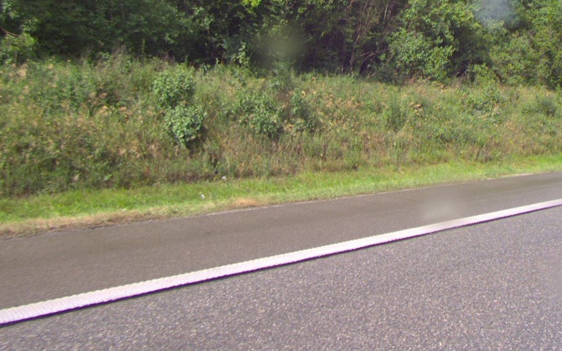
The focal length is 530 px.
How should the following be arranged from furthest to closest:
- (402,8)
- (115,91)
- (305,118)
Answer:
(402,8) → (305,118) → (115,91)

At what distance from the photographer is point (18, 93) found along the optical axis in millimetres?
11462

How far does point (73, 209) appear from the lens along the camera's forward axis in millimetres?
9420

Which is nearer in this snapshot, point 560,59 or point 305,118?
point 305,118

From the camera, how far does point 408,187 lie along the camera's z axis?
37.1 feet

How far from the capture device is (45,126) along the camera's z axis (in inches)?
428

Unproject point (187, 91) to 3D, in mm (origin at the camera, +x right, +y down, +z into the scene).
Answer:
(-2276, -1989, 13052)

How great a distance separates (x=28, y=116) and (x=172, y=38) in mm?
7250

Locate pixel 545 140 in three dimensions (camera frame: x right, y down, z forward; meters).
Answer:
(10.84, -1.31, 20.54)

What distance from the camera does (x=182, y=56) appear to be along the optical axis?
1757 cm

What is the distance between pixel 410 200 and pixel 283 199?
7.51ft

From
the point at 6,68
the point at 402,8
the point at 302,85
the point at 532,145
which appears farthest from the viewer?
the point at 402,8

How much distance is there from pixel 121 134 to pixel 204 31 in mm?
8106

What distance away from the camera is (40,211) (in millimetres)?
9359

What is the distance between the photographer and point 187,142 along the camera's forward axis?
39.7 ft

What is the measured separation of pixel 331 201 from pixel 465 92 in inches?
631

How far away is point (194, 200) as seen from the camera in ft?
33.5

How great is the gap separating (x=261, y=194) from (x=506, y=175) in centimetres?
752

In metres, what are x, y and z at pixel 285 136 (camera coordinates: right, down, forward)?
(0.14, -0.99, 13.82)

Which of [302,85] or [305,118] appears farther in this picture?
[302,85]

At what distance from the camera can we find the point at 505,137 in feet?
63.1

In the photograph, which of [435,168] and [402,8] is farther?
[402,8]

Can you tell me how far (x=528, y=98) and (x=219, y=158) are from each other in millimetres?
18437
